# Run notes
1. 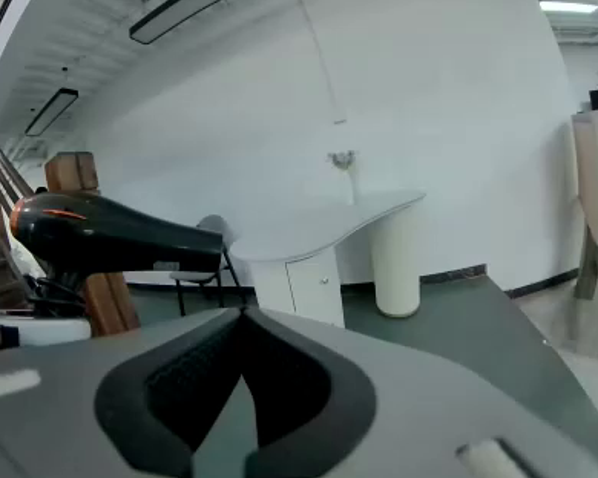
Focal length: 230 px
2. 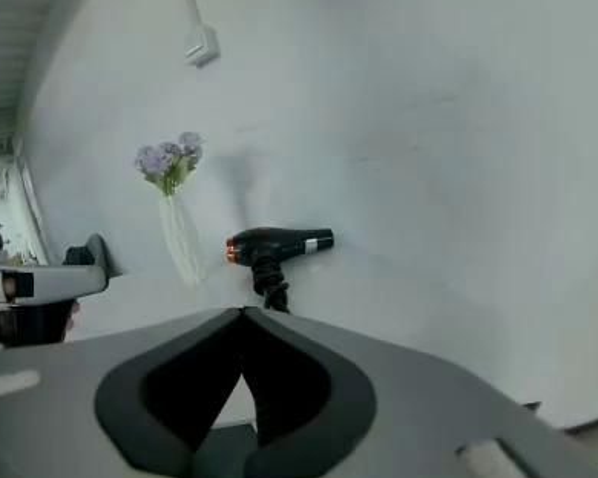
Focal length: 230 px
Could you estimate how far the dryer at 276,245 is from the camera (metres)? It's 0.48 m away.
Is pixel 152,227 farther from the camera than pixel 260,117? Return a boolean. true
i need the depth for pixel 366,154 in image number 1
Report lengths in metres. Somewhere near 1.53 m.
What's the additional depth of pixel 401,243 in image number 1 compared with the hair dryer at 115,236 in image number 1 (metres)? Estimated 1.18 m.
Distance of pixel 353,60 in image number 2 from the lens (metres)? Around 0.40 m.
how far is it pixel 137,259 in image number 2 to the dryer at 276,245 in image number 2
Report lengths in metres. It's about 0.90 m.
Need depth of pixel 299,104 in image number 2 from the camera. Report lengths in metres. Close to 0.47 m.
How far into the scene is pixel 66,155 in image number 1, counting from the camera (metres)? Roughly 0.52 m from the viewpoint.
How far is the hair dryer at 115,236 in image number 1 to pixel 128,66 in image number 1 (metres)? Around 2.80 m, point to point.
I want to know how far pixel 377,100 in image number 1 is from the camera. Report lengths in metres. I'd estimate 1.40 m.
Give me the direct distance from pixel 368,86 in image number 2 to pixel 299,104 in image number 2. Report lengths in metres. Straight line: 0.15 m.
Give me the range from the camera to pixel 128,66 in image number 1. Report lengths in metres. About 1.59 m.
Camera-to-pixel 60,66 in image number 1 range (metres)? Roughly 1.06 m.
